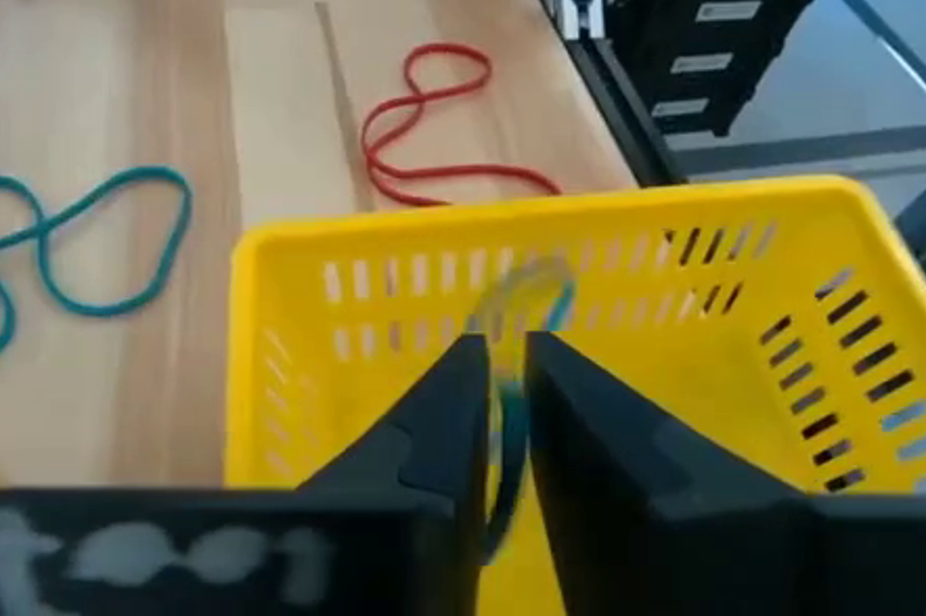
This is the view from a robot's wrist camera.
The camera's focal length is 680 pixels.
Query: Along the approach direction, how far is the bin seen at [614, 281] past the fingertips?
Result: about 0.071 m
Query: How much do the fingers need to go left or right to get in line with the bin seen at [614, 281]?
Result: right: 0.033 m
